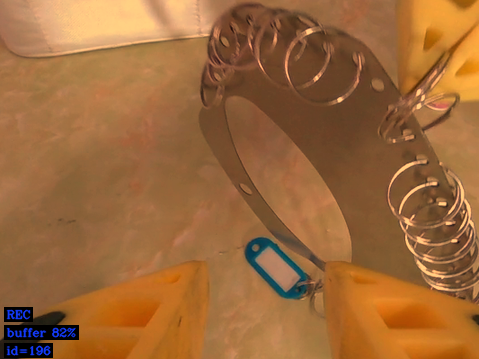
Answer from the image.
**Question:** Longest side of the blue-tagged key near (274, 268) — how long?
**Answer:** 52mm

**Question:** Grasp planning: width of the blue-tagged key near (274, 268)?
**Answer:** 22mm

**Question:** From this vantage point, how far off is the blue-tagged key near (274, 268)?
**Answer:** 238mm

